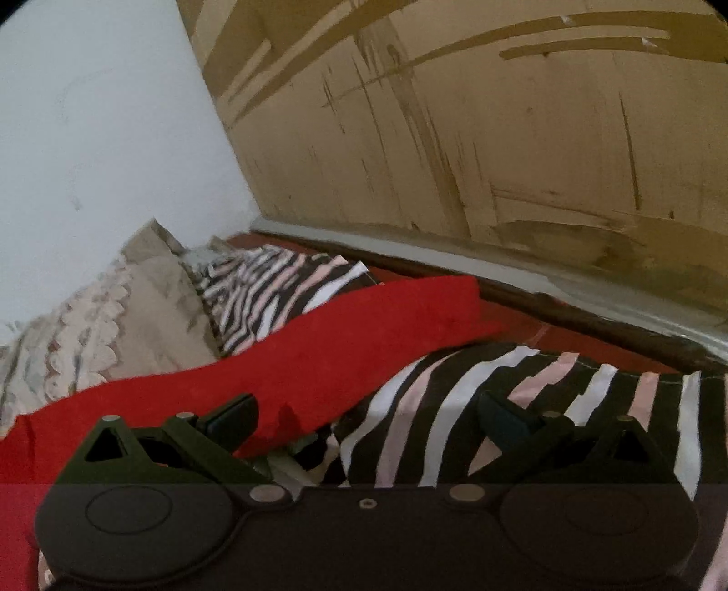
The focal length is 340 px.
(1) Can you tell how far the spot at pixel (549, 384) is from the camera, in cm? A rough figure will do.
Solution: Roughly 15 cm from the viewpoint.
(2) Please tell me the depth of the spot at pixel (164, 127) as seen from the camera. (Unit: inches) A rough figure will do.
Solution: About 35 in.
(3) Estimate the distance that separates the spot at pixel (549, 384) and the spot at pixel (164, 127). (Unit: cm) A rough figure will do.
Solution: Looks like 127 cm.
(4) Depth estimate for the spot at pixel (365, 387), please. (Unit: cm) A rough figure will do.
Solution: Approximately 20 cm.
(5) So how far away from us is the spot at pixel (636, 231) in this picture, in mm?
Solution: Approximately 234 mm.
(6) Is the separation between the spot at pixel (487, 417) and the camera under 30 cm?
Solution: yes
